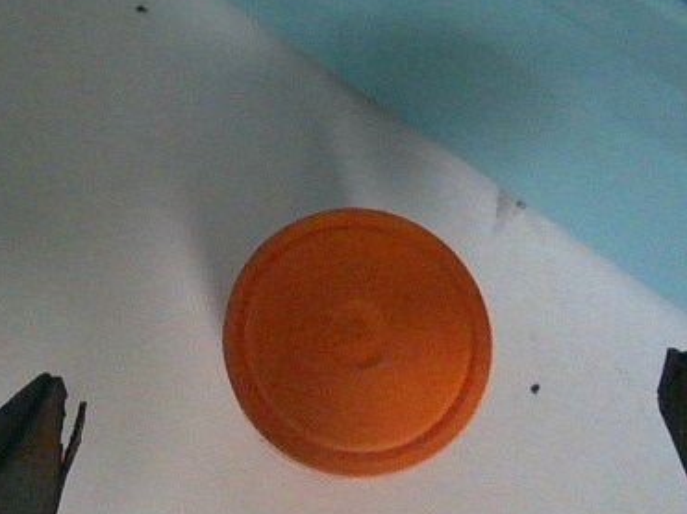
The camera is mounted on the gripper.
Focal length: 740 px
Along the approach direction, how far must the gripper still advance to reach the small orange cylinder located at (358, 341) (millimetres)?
22 mm.

